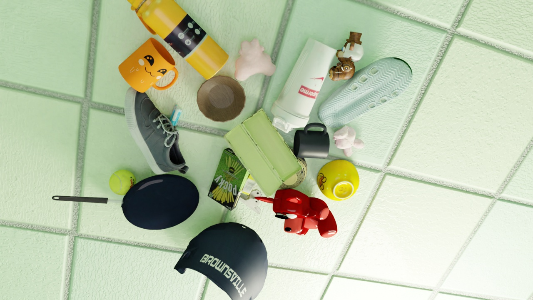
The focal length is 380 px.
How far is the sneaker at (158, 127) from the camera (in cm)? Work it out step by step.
Edges: (131, 87), (181, 173)
True span across the view ≈ 23.5 cm
Apparent span = √((181 - 131)² + (173 - 87)²) = 99 px
Distance = focal length · true span / apparent span = 380 · 23.5 / 99 = 90.2 cm
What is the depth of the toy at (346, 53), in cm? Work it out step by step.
Edges: (358, 32), (336, 81)
True span across the view ≈ 12.4 cm
Apparent span = √((358 - 336)² + (81 - 32)²) = 54 px
Distance = focal length · true span / apparent span = 380 · 12.4 / 54 = 87.3 cm
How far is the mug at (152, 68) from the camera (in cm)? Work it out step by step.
Edges: (131, 87), (169, 53)
True span across the view ≈ 11.5 cm
Apparent span = √((169 - 131)² + (87 - 53)²) = 51 px
Distance = focal length · true span / apparent span = 380 · 11.5 / 51 = 85.7 cm
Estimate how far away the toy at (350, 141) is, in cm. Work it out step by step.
Edges: (334, 132), (351, 155)
True span across the view ≈ 7.5 cm
Apparent span = √((351 - 334)² + (155 - 132)²) = 29 px
Distance = focal length · true span / apparent span = 380 · 7.5 / 29 = 98.3 cm
